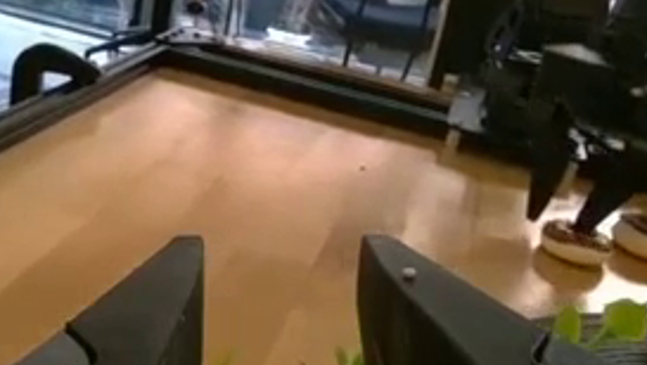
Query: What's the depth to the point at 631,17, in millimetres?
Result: 556
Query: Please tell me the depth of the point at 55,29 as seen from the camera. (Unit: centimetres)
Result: 267.0
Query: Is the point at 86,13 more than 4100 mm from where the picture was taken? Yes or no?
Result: no
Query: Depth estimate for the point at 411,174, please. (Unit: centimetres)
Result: 67.2
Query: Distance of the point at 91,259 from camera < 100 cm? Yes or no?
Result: yes
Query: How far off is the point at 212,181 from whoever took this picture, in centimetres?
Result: 57.1
